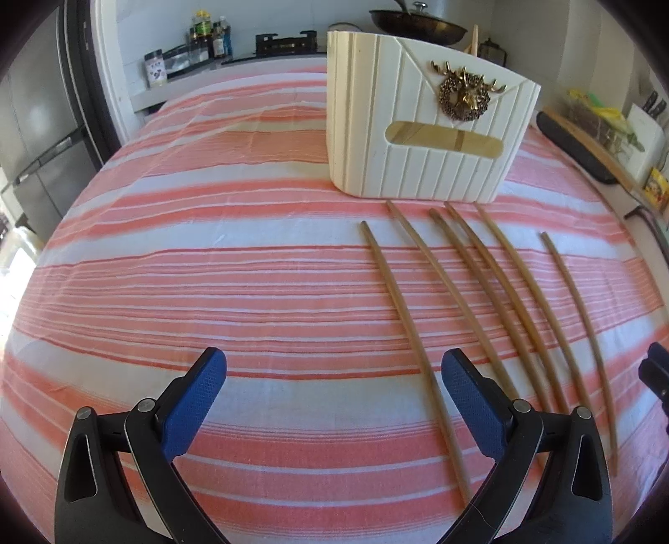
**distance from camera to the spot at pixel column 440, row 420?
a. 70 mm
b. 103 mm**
b. 103 mm

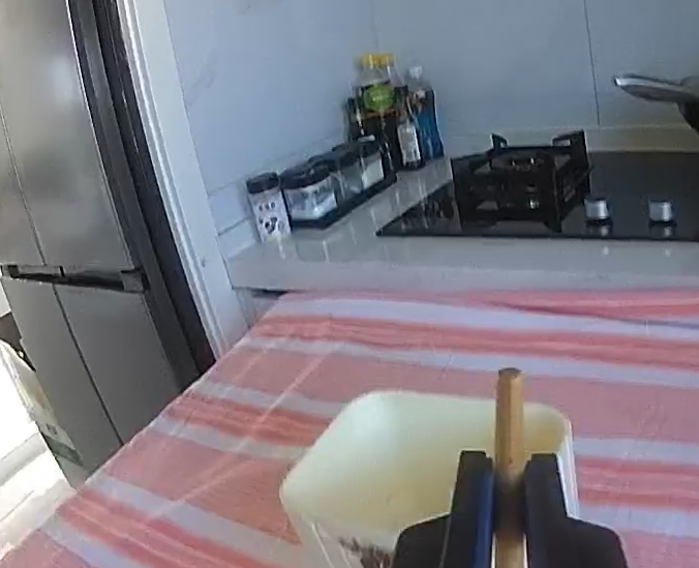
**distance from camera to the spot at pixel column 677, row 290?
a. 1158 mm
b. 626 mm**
b. 626 mm

